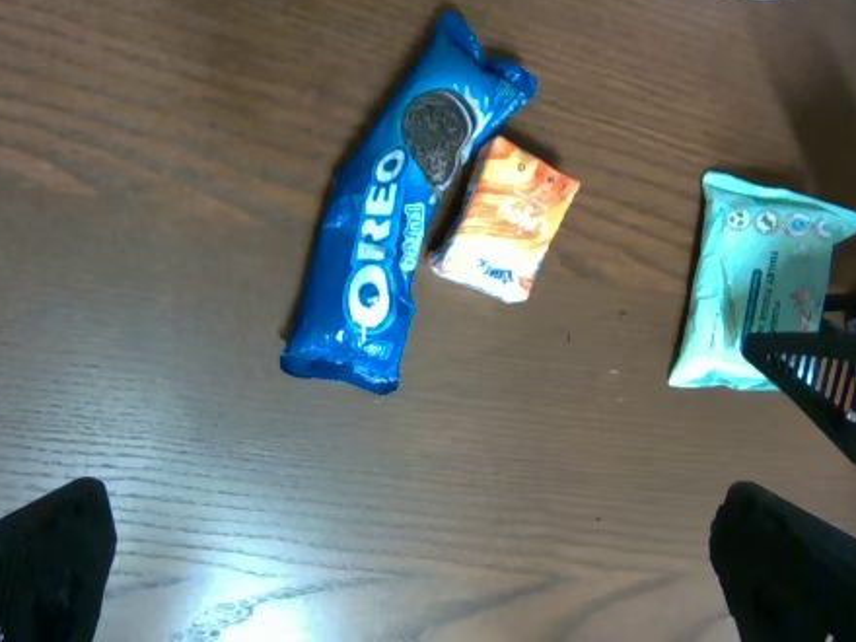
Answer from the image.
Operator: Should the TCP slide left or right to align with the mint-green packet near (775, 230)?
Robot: From what I can see, right.
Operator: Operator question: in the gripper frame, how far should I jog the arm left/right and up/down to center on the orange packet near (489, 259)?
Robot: To center the orange packet near (489, 259) on the tool axis, the gripper moves 3.9 cm right and 5.2 cm down.
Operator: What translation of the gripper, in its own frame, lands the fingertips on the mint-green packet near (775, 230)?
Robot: Shift 21.8 cm right, 6.0 cm down and 28.4 cm forward.
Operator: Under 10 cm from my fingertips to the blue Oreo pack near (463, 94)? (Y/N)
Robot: N
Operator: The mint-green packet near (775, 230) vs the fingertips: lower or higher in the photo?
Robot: In the photo, the mint-green packet near (775, 230) appears higher than the fingertips.
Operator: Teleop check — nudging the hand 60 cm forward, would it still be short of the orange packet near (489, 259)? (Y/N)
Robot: N
